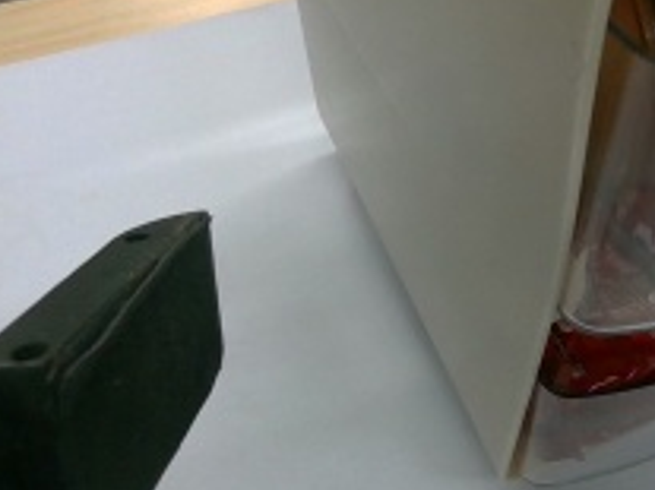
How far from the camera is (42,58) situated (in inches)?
13.67

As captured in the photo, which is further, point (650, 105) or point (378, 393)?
point (378, 393)

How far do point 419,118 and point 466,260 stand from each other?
31mm

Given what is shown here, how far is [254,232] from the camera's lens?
267mm

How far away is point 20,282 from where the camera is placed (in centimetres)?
26.9

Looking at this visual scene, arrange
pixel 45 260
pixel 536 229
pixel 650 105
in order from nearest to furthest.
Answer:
pixel 650 105, pixel 536 229, pixel 45 260

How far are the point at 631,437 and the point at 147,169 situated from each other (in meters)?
0.214

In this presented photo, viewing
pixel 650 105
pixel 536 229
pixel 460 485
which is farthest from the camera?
pixel 460 485

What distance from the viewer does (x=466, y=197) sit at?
0.417ft

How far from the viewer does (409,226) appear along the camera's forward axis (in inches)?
7.25

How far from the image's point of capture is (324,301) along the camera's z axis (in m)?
0.245

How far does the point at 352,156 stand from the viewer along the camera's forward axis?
0.747 ft

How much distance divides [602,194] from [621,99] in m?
0.017

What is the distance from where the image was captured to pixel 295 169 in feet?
0.932

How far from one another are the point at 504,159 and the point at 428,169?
4.5 cm

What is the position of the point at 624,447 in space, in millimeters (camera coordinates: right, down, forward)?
(73, 50, 162)

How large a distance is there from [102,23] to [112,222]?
162 mm

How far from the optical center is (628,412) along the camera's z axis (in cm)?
13.9

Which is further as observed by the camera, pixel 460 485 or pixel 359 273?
pixel 359 273

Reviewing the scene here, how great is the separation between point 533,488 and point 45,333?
165 millimetres

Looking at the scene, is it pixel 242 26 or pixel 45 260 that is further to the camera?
pixel 242 26

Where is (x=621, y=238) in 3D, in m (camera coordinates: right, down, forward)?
(0.041, -0.001, 0.092)

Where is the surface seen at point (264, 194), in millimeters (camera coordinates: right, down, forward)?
(-24, -20, 278)
